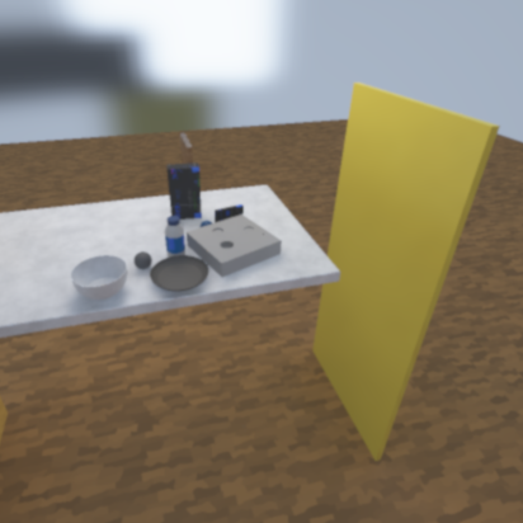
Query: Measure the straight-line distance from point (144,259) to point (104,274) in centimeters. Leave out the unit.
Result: 9.6
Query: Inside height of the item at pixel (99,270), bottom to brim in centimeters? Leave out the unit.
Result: 4.9
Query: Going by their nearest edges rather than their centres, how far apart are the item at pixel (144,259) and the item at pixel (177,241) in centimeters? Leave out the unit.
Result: 4.9
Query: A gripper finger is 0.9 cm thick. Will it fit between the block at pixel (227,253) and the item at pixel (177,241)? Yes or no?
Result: Yes
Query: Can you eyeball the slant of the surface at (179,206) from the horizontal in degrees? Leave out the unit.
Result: 90
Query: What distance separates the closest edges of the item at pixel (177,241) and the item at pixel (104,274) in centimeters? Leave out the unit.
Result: 12.4
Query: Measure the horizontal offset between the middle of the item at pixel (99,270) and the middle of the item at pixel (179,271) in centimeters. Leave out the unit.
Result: 17.2
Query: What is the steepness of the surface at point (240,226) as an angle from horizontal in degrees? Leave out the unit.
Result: 1
